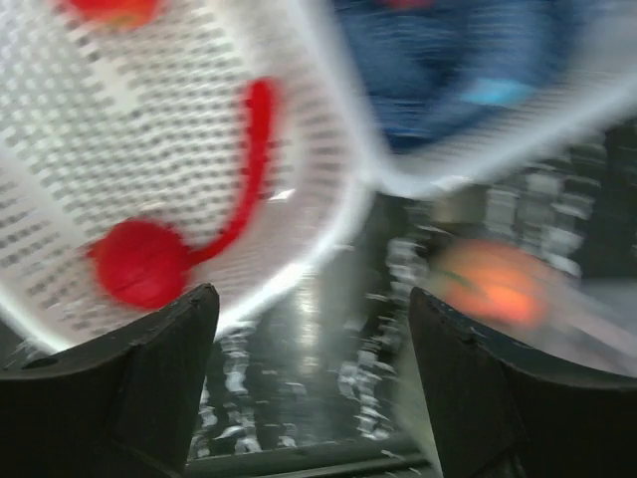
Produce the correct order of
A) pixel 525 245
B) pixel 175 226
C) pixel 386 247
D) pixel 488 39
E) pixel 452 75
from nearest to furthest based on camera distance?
1. pixel 488 39
2. pixel 452 75
3. pixel 175 226
4. pixel 386 247
5. pixel 525 245

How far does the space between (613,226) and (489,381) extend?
1.403 ft

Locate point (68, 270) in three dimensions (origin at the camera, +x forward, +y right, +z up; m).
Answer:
(0.283, -0.186, -0.020)

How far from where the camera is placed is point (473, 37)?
0.815ft

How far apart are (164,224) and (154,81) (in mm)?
110

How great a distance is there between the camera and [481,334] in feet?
0.323

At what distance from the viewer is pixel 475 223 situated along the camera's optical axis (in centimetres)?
37.2

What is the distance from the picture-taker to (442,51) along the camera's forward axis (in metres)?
0.270

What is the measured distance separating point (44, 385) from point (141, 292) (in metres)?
0.228

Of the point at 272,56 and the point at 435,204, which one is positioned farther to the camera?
the point at 435,204

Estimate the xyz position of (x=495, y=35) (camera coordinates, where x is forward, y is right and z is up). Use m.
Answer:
(0.241, 0.110, 0.130)

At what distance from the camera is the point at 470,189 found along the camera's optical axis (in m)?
0.365

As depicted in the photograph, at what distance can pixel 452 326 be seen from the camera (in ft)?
0.348

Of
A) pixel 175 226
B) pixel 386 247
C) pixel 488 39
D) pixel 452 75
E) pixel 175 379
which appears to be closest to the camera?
pixel 175 379

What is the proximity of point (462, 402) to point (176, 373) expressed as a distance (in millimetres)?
76

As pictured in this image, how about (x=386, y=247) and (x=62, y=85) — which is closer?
(x=62, y=85)

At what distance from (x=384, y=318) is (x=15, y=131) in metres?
0.335

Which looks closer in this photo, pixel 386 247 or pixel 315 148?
pixel 315 148

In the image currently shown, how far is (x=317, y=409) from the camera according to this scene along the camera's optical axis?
37.2cm

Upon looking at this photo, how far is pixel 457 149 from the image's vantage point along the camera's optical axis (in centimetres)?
25.6

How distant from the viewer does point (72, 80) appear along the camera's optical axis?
283 millimetres

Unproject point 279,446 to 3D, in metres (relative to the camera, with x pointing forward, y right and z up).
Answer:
(0.371, -0.039, -0.196)

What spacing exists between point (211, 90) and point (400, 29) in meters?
0.149
